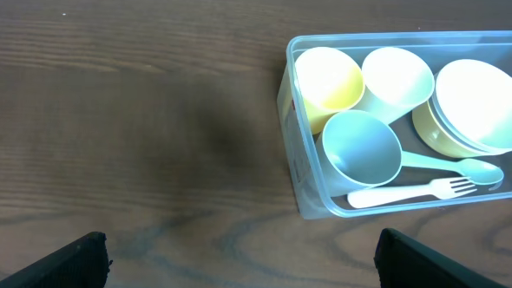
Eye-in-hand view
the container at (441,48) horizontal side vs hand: right
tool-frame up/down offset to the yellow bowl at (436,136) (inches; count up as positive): -2.4
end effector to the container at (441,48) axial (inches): 10.6
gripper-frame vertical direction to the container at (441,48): up
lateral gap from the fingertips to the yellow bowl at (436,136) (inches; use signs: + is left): -9.2
